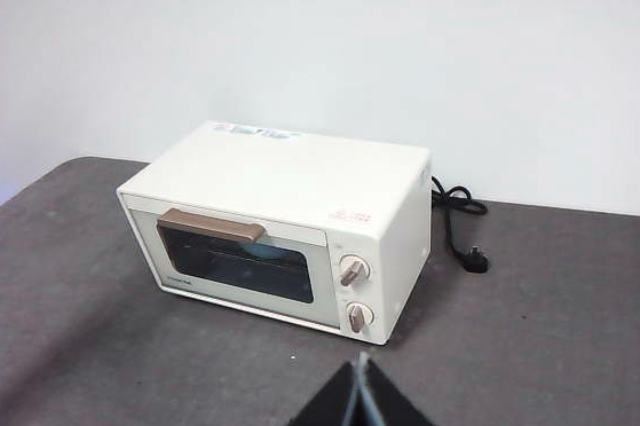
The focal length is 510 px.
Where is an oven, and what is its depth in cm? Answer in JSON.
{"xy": [283, 227], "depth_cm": 59.0}
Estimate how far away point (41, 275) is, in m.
0.852
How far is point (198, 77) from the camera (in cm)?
95.6
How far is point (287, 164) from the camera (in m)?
0.673
